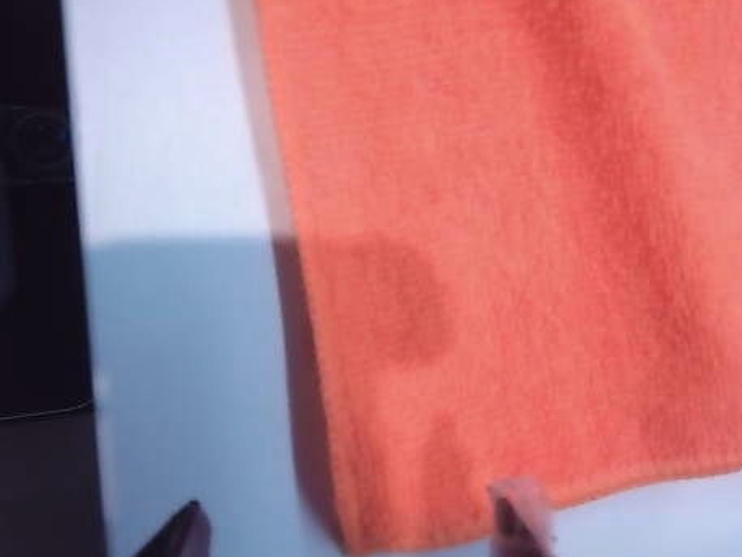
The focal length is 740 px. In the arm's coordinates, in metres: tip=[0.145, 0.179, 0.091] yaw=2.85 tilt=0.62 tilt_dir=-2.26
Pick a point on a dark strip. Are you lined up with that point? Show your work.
Dark strip: pixel (18, 163)
Spot straight below the gripper: (306, 398)
Error right in the picture ≈ -0.060 m
Error up in the picture ≈ 0.049 m
Picture right, in the arm's axes = (cos(yaw), sin(yaw)) = (cos(2.85), sin(2.85)) = (-0.958, 0.287)
Picture up, in the arm's axes = (-sin(yaw), cos(yaw)) = (-0.287, -0.958)
Move = error right × picture right + error up × picture up = -0.060 × (-0.958, 0.287) + 0.049 × (-0.287, -0.958) = (0.043, -0.064) m
New position = tip + move = (0.145, 0.179) + (0.043, -0.064) = (0.188, 0.115) m
Length of the move = √(0.043² + (-0.064)²) = 0.077 m
Lined up (within 0.02 m)? 0.077 ≥ 0.02, so no
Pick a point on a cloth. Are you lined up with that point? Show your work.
Cloth: pixel (595, 163)
Spot straight below the gripper: (306, 398)
Error right in the picture ≈ 0.064 m
Error up in the picture ≈ 0.052 m
Picture right, in the arm's axes = (cos(yaw), sin(yaw)) = (cos(2.85), sin(2.85)) = (-0.958, 0.287)
Picture up, in the arm's axes = (-sin(yaw), cos(yaw)) = (-0.287, -0.958)
Move = error right × picture right + error up × picture up = 0.064 × (-0.958, 0.287) + 0.052 × (-0.287, -0.958) = (-0.076, -0.031) m
New position = tip + move = (0.145, 0.179) + (-0.076, -0.031) = (0.069, 0.148) m
Length of the move = √((-0.076)² + (-0.031)²) = 0.082 m
Lined up (within 0.02 m)? 0.082 ≥ 0.02, so no
